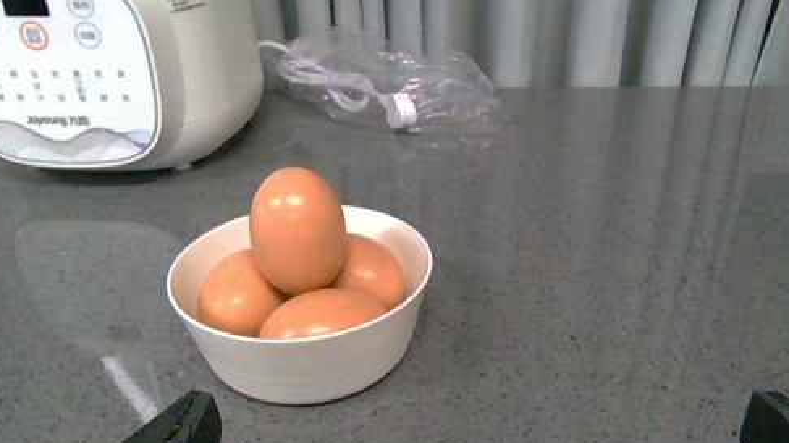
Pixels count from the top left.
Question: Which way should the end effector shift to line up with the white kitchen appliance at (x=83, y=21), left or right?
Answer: left

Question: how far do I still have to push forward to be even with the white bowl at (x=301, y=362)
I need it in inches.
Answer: 4.8 inches

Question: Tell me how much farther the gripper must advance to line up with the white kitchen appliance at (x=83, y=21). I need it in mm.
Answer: 358 millimeters

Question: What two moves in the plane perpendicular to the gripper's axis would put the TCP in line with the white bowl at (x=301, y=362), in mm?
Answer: left 53 millimeters and down 89 millimeters

